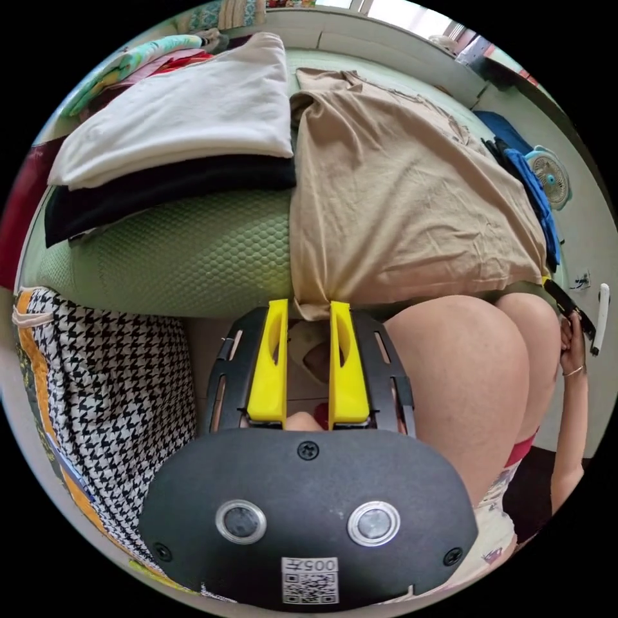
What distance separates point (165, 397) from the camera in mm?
377

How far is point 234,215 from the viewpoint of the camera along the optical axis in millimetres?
159

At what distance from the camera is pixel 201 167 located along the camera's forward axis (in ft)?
0.38

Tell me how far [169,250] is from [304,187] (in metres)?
0.16

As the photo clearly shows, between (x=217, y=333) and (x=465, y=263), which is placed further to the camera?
(x=217, y=333)

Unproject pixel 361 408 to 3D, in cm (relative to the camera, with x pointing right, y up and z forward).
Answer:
(2.0, -3.8, 6.6)

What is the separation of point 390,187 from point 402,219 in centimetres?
4.7

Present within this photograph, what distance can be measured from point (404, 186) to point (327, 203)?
11.3cm

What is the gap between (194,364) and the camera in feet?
1.93

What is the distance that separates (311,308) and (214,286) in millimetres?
109

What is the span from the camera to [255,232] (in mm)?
165

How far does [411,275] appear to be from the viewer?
0.20 metres

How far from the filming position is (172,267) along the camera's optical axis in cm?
16.1

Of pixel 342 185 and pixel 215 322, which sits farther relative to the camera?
pixel 215 322

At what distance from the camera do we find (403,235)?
186 millimetres

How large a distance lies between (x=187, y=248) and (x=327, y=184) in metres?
0.17

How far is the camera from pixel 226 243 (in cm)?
16.4

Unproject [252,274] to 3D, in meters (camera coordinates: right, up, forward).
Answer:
(-0.063, 0.040, 0.179)

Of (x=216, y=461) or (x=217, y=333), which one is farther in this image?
(x=217, y=333)

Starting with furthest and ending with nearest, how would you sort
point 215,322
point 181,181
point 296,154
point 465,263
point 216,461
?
point 215,322 > point 465,263 > point 296,154 > point 181,181 > point 216,461

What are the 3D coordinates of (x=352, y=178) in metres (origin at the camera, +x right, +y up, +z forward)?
(0.047, 0.158, 0.175)

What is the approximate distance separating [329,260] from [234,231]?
0.10 metres

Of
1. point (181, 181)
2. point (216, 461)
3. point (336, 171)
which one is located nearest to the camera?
point (216, 461)
